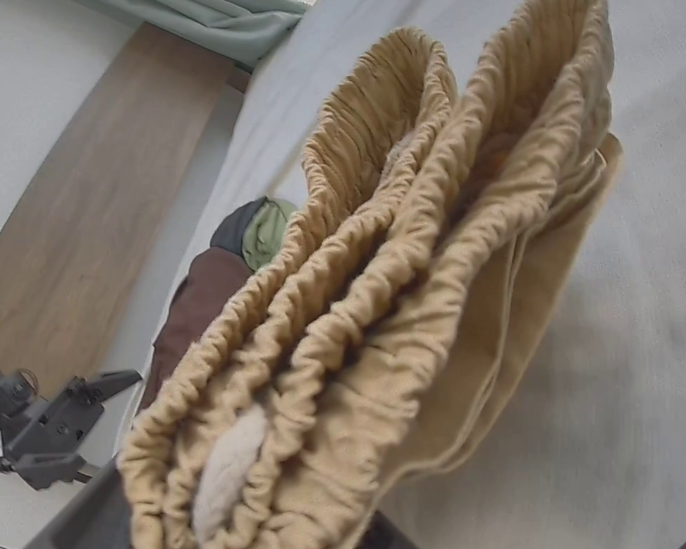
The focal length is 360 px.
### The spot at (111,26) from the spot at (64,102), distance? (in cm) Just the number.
40.9

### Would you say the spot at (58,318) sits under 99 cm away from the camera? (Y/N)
Y

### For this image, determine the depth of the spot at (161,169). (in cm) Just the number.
96.3

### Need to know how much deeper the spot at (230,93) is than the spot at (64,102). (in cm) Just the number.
38.5

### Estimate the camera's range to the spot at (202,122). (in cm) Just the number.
108.8

